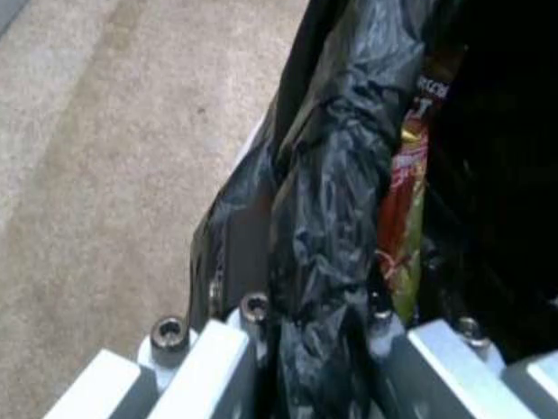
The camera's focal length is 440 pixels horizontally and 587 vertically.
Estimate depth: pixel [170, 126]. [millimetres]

The depth is 574 millimetres.

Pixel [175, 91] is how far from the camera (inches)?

24.1 inches, roughly.

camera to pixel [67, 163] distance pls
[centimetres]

Looks like 49.7 centimetres.

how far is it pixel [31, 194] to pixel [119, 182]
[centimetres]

I get 9.5 centimetres.

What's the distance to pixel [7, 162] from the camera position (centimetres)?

Its depth is about 47.6 centimetres.

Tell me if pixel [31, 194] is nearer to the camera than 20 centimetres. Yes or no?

No

